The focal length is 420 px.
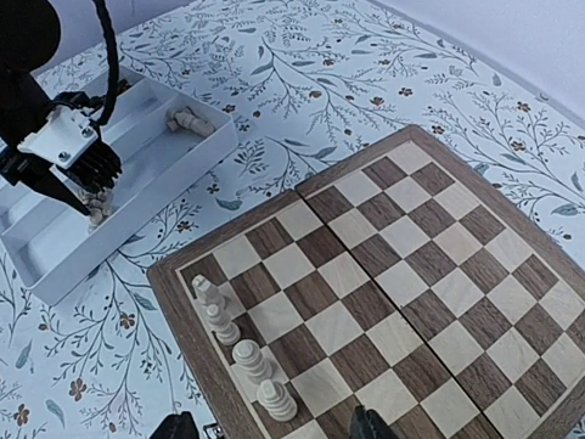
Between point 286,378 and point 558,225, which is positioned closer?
point 286,378

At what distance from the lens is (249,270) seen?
31.3cm

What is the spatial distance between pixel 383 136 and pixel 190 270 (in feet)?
0.79

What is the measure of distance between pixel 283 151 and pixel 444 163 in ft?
0.53

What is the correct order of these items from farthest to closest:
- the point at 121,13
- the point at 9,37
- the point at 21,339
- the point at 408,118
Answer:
the point at 121,13, the point at 408,118, the point at 21,339, the point at 9,37

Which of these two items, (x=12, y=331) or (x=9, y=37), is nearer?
(x=9, y=37)

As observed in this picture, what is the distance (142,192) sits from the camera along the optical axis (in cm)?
37.2

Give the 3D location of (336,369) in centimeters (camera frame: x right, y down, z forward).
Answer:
(2.9, 9.7, 25.8)

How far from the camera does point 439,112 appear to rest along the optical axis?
437 millimetres

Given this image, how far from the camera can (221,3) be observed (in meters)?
0.70

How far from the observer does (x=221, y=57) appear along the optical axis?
1.848ft

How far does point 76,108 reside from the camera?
0.30 meters

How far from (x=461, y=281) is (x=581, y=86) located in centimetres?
33.4

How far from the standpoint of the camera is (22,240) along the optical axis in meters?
0.39

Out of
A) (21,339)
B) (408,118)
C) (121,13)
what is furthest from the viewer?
(121,13)

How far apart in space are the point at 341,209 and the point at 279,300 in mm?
93

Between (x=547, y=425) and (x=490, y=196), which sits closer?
(x=547, y=425)

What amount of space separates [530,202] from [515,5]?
275 mm

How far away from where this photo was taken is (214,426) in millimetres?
261

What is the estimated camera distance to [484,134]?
0.41 m

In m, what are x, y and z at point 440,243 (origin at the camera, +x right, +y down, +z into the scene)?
(0.114, 0.019, 0.306)

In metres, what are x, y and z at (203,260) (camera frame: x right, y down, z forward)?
(-0.070, 0.033, 0.322)

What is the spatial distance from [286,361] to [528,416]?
167 mm
